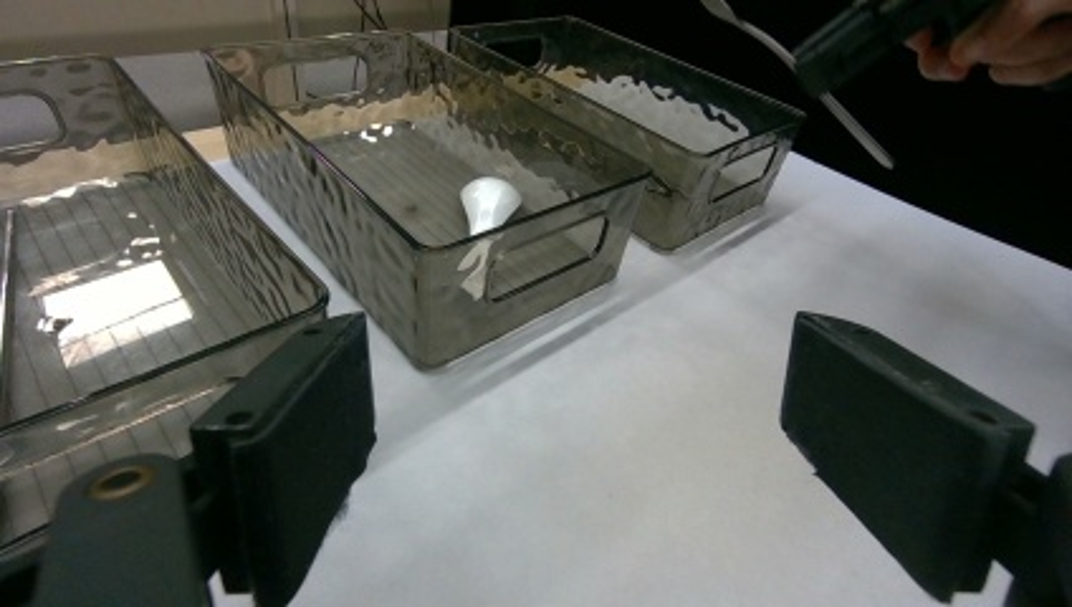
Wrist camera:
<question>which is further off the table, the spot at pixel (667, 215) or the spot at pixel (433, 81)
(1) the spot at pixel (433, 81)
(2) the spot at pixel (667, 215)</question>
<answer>1</answer>
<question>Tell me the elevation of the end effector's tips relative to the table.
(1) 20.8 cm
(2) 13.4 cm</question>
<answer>2</answer>
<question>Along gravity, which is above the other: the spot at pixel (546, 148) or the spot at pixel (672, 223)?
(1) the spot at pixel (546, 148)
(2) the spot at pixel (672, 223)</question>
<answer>1</answer>
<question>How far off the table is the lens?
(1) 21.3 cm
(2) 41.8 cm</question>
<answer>1</answer>
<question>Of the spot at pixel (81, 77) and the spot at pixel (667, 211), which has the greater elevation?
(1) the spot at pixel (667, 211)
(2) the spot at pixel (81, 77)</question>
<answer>2</answer>
